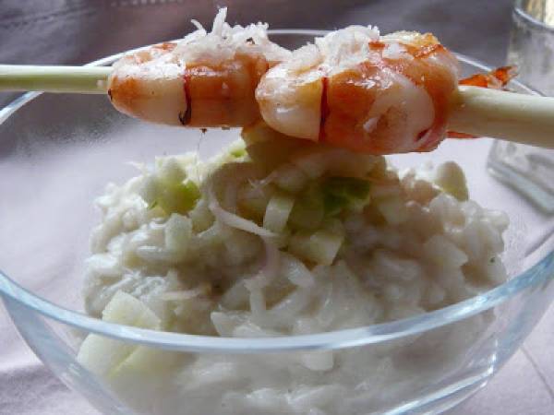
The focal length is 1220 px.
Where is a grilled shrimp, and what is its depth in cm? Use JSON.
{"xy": [363, 90], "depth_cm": 25.0}
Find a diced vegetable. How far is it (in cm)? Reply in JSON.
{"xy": [111, 348], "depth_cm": 26.0}
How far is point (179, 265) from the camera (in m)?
0.282
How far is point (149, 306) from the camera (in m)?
0.275
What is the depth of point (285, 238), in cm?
27.3
